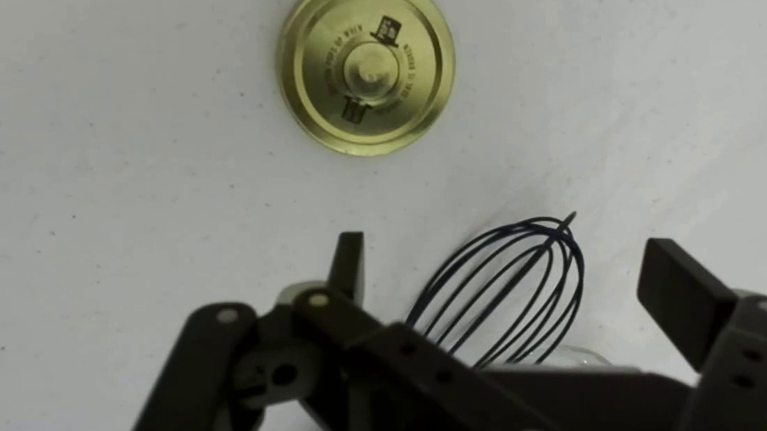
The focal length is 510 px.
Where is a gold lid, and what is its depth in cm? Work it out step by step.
Location: (364, 53)
Edge pixels: (287, 102), (445, 23)
Span in pixels = sqrt((445 - 287)**2 + (102 - 23)**2) = 177 px
Physical span ~ 6.4 cm
Distance from the camera = focal length * physical span / span in pixels = 510 * 6.4 / 177 = 18.4 cm
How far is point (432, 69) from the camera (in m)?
0.192
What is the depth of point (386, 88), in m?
0.189
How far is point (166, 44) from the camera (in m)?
0.173
